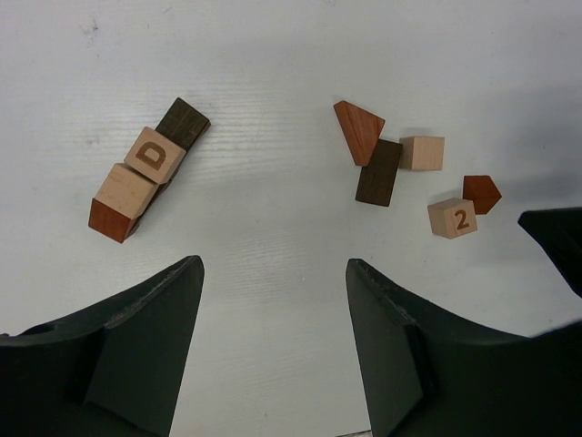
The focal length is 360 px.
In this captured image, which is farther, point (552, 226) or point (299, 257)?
point (299, 257)

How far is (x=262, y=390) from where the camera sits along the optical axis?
1.165 feet

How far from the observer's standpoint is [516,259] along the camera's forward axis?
38.0cm

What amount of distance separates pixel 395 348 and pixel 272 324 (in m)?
0.272

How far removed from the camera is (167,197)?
0.311 meters

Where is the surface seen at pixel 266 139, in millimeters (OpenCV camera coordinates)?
(-18, -75, 317)

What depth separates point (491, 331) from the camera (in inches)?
2.97

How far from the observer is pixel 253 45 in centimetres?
30.3

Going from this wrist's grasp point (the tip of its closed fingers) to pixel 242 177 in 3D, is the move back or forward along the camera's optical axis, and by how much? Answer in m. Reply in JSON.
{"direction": "forward", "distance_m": 0.170}

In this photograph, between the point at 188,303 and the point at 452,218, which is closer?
the point at 188,303

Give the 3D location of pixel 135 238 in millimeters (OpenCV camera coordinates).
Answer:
(-134, 13, 312)

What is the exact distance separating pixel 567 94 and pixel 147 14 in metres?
0.409

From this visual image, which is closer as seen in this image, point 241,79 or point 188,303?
point 188,303

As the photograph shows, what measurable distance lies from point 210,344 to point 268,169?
17.4 cm

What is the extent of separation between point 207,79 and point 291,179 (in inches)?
4.41

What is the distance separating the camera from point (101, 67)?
287mm

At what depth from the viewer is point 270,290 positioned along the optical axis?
340 millimetres

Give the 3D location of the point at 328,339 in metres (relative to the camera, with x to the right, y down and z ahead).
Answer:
(0.041, 0.115, 0.358)

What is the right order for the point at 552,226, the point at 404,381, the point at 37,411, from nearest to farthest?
1. the point at 37,411
2. the point at 404,381
3. the point at 552,226

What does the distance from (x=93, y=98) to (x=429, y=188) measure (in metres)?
0.314

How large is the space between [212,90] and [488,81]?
265 millimetres

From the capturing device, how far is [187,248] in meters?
0.321

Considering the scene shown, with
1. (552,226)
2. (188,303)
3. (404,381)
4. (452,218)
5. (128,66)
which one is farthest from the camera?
(452,218)

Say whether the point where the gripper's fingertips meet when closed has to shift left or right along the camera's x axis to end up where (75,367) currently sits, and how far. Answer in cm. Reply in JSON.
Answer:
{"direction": "left", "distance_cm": 3.2}

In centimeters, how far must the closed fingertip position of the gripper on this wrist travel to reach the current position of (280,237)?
18.4

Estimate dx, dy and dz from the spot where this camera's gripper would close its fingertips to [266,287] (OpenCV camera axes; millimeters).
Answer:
(-14, 43, 189)

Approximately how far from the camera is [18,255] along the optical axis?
29.9cm
